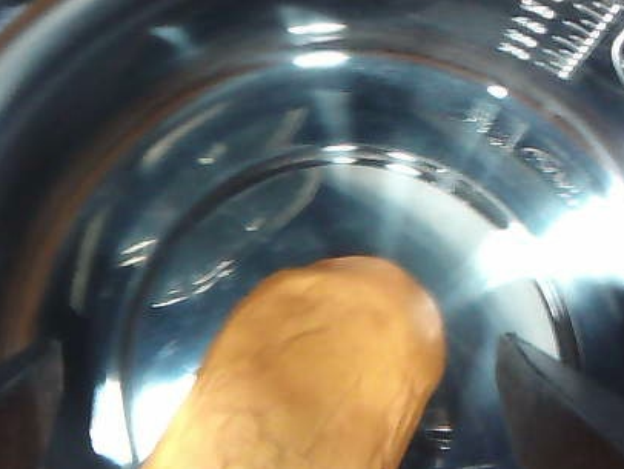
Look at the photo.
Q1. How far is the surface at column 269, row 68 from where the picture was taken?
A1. Approximately 7.6 in.

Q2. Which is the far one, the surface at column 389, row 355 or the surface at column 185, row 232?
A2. The surface at column 185, row 232.

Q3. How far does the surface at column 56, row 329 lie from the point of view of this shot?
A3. Approximately 7.8 in.

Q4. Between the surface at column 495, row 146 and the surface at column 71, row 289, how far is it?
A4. Approximately 5.0 in.

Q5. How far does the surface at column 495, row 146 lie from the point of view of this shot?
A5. Approximately 7.7 in.

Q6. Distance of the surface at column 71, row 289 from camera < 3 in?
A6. Nope.

